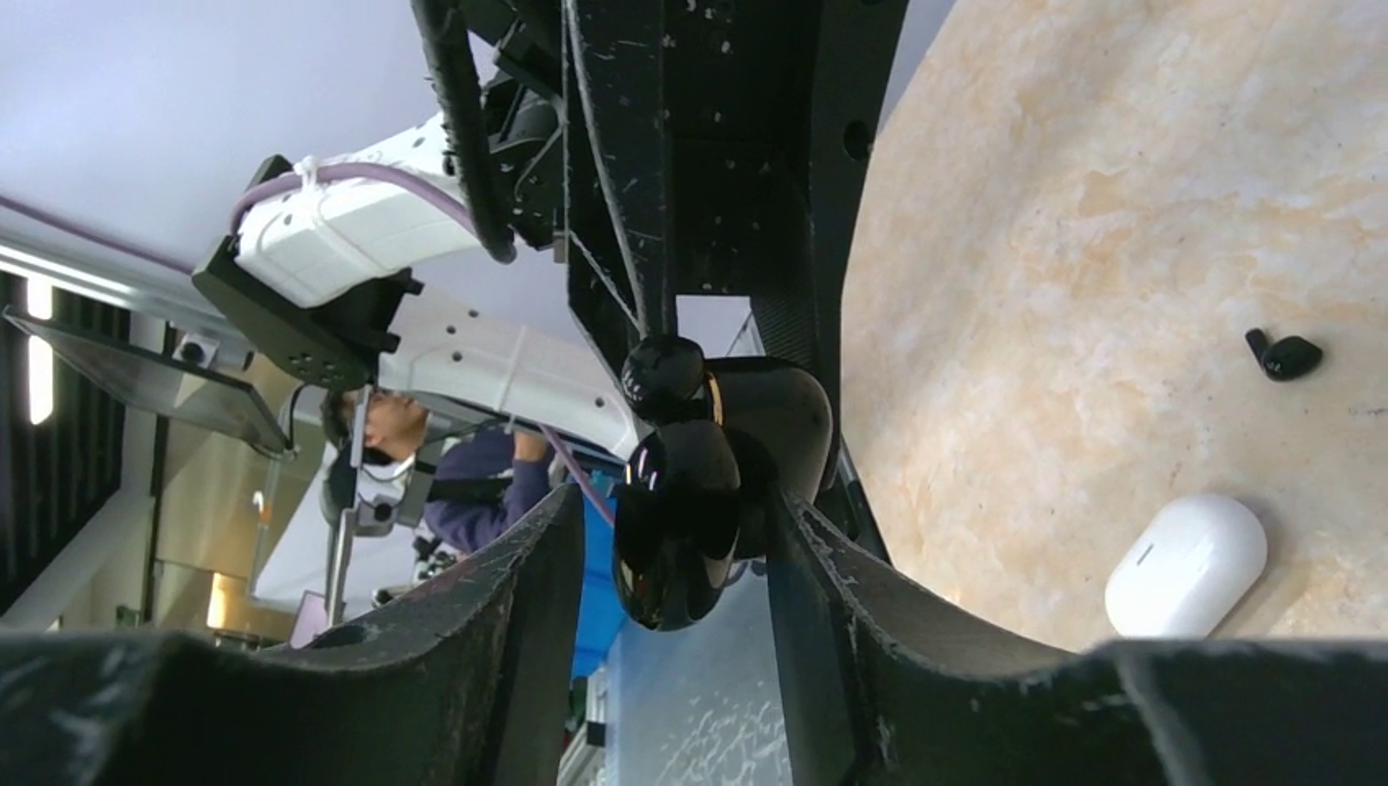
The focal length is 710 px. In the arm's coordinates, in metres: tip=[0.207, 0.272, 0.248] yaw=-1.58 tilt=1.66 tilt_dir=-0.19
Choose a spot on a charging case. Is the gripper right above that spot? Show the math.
Charging case: at (1192, 565)
Spot straight below the gripper: (1364, 736)
Offset right in the image ≈ -0.004 m
Offset up in the image ≈ 0.058 m
Image right, in the arm's axes = (cos(yaw), sin(yaw)) = (cos(-1.58), sin(-1.58)) = (-0.009, -1.000)
Image up, in the arm's axes = (-sin(yaw), cos(yaw)) = (1.000, -0.009)
Move = offset right × image right + offset up × image up = -0.004 × (-0.009, -1.000) + 0.058 × (1.000, -0.009) = (0.058, 0.003) m
Target = tip + move = (0.207, 0.272) + (0.058, 0.003) = (0.265, 0.275) m
Length of the move = √(0.058² + 0.003²) = 0.058 m
Lined up (within 0.02 m)? 0.058 ≥ 0.02, so no
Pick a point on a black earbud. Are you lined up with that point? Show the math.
Black earbud: at (1288, 359)
Spot straight below the gripper: (1364, 736)
Offset right in the image ≈ 0.065 m (measured in the arm's xy plane; from this camera angle, the point appears left of the landing spot)
Offset up in the image ≈ 0.109 m
Image right, in the arm's axes = (cos(yaw), sin(yaw)) = (cos(-1.58), sin(-1.58)) = (-0.009, -1.000)
Image up, in the arm's axes = (-sin(yaw), cos(yaw)) = (1.000, -0.009)
Move = offset right × image right + offset up × image up = 0.065 × (-0.009, -1.000) + 0.109 × (1.000, -0.009) = (0.108, -0.066) m
Target = tip + move = (0.207, 0.272) + (0.108, -0.066) = (0.315, 0.206) m
Length of the move = √(0.108² + (-0.066)²) = 0.127 m
Lined up (within 0.02 m)? 0.127 ≥ 0.02, so no
